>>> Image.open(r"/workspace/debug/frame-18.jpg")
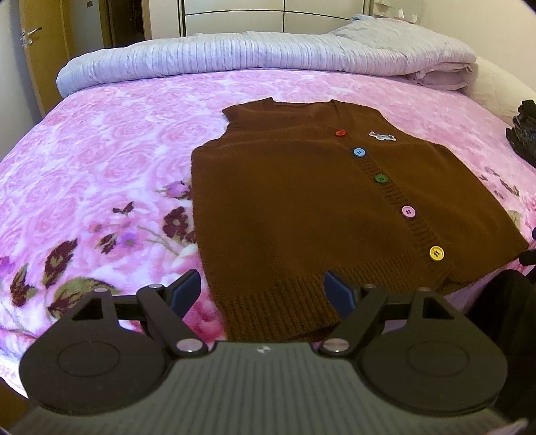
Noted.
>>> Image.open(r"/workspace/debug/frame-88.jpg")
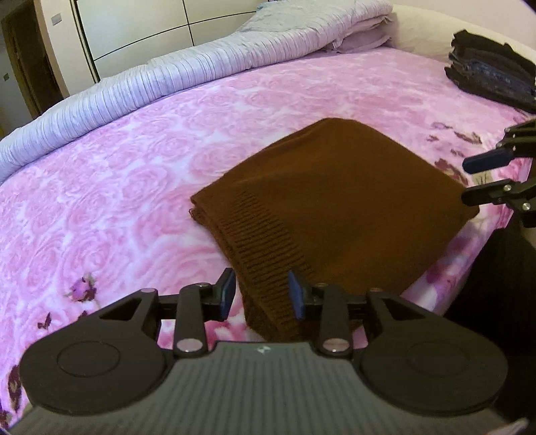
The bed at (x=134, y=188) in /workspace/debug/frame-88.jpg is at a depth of 361 mm.
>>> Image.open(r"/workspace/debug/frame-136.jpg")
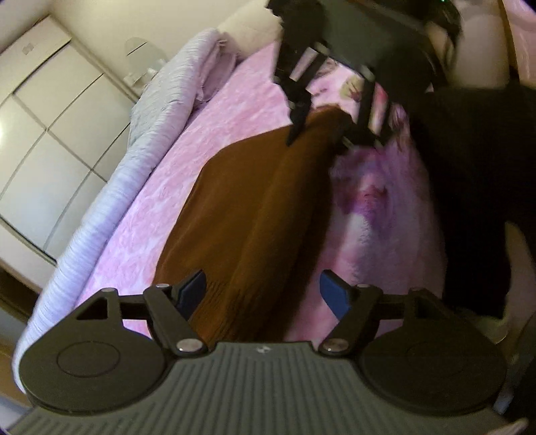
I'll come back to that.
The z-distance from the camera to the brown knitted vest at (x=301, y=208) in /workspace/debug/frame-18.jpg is 247 mm.
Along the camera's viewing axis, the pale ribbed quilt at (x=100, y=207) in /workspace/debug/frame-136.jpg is 762 mm out.
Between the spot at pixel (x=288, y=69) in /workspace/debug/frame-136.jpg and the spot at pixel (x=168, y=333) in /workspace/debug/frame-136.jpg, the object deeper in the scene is the spot at pixel (x=288, y=69) in /workspace/debug/frame-136.jpg.
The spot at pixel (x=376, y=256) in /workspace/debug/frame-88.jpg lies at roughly 170 mm from the camera.
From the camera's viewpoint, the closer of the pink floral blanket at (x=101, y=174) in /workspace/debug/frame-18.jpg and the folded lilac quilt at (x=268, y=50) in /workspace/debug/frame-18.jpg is the pink floral blanket.
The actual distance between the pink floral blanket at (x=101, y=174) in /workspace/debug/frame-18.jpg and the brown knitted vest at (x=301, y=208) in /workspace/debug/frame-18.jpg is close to 282 mm.
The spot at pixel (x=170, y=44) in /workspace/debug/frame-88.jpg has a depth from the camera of 1436 mm.
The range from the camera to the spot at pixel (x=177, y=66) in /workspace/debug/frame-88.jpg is 682 mm.
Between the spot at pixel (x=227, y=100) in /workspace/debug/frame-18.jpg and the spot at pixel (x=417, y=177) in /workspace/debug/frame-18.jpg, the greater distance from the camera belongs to the spot at pixel (x=227, y=100) in /workspace/debug/frame-18.jpg.
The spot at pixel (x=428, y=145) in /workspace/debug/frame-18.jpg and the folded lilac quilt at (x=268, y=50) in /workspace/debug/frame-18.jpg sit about 613 mm from each other.
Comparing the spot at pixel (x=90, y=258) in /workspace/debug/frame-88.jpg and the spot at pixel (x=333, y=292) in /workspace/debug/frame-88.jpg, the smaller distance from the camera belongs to the spot at pixel (x=333, y=292) in /workspace/debug/frame-88.jpg.
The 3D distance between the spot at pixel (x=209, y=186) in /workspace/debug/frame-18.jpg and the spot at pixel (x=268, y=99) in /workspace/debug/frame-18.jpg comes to 316 mm.
